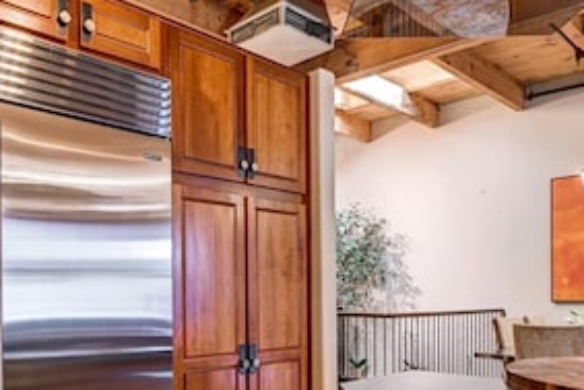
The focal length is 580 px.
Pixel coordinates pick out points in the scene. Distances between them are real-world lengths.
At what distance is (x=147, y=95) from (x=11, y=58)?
1.85 ft

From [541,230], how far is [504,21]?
4.64 meters

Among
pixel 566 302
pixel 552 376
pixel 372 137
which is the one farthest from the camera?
pixel 372 137

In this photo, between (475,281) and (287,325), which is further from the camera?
(475,281)

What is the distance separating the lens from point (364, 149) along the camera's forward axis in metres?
7.18

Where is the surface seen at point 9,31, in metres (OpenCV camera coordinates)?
(-0.99, -0.56, 1.98)

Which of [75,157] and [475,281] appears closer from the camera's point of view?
[75,157]

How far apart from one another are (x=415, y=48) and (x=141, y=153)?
5.65 ft

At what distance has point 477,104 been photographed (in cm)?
623

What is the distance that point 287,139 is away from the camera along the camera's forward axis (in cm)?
313

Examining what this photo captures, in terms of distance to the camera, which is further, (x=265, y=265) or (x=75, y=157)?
(x=265, y=265)

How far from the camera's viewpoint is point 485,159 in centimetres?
609

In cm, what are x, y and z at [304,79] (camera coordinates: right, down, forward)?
(5, -63, 331)

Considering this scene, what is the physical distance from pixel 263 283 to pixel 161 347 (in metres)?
0.72

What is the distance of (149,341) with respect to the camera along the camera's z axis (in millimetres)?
2239

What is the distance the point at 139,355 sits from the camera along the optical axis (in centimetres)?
219

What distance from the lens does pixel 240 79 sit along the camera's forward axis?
114 inches

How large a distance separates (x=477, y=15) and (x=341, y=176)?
596 centimetres

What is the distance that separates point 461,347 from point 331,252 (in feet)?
10.8

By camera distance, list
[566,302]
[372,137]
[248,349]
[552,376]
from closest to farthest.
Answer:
[552,376], [248,349], [566,302], [372,137]

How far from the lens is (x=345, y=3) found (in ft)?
9.75

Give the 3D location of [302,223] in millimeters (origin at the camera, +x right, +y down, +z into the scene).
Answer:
(43, 170, 3148)

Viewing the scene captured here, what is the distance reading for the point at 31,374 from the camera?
1.84 m
